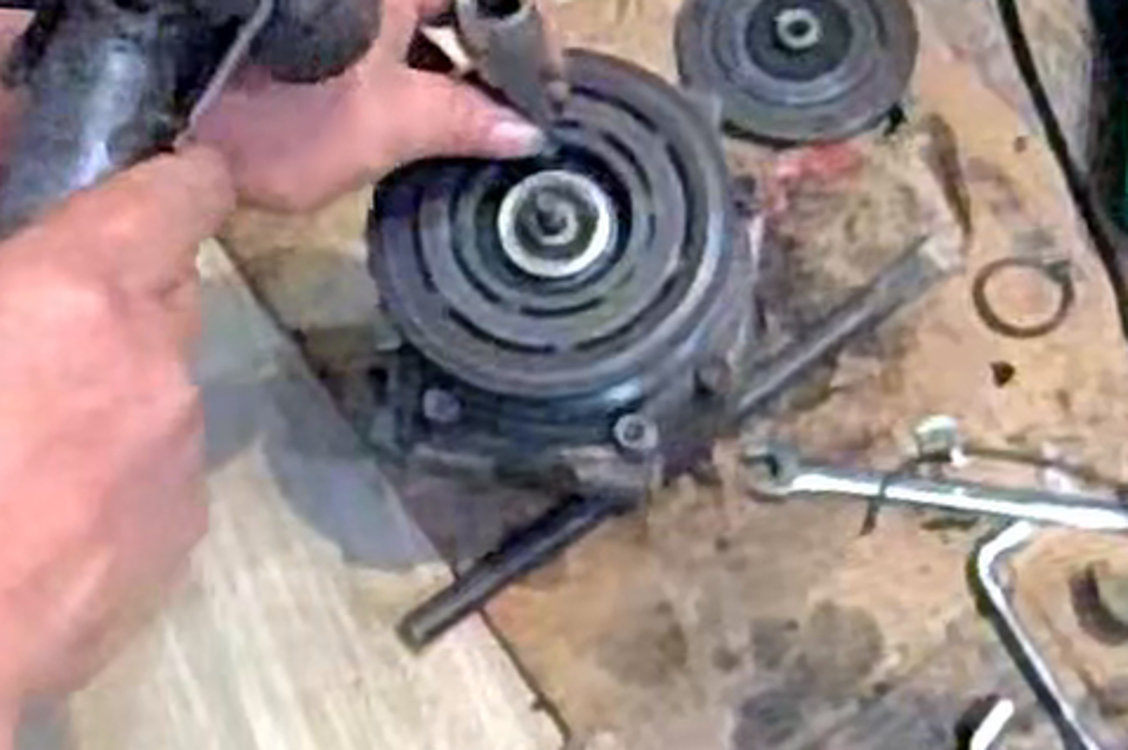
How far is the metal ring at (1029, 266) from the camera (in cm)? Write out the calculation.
Opposite edges: (970, 297), (1075, 297)
Physical span ≈ 4.5 cm
Span in pixels = 1075 - 970 = 105 px
Focal length ≈ 1820 px
Depth = focal length * physical span / span in pixels = 1820 * 4.5 / 105 = 78.0 cm
